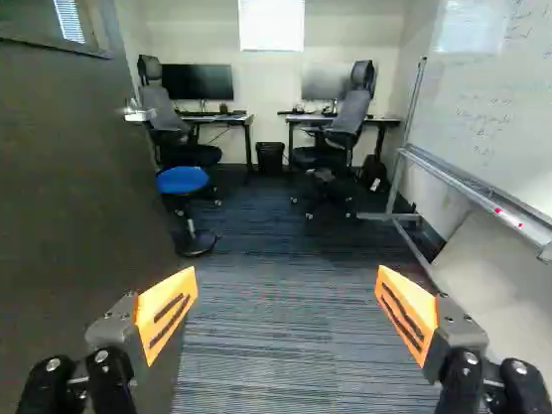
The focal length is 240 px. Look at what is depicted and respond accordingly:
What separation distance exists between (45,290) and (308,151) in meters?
2.058

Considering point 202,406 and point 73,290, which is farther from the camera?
point 202,406

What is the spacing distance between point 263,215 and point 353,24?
232.8 cm

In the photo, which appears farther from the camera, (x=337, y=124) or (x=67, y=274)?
(x=337, y=124)

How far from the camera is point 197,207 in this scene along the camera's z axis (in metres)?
2.388

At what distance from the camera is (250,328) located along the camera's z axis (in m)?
1.166

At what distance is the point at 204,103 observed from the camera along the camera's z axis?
3076 mm

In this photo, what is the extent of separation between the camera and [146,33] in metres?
2.833

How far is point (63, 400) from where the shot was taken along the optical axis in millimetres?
94

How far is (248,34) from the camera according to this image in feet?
9.052

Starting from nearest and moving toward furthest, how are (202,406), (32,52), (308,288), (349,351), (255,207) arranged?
(32,52), (202,406), (349,351), (308,288), (255,207)

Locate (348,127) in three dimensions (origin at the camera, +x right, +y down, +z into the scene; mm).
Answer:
(613, -664, 2013)

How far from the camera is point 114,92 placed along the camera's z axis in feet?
2.419

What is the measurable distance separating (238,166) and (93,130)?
9.400ft

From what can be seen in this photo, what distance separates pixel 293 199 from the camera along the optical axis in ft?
8.193

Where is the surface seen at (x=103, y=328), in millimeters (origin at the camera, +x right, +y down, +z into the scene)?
(-83, 58, 112)

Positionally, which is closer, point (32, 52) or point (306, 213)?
point (32, 52)

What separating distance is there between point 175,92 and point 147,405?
3096 millimetres

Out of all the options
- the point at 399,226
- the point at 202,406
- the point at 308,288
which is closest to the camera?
the point at 202,406

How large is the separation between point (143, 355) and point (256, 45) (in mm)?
3297

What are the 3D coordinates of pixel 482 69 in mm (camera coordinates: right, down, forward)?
(916, -610, 1042)

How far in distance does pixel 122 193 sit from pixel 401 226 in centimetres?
201.0

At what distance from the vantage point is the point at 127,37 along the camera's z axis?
2557 mm
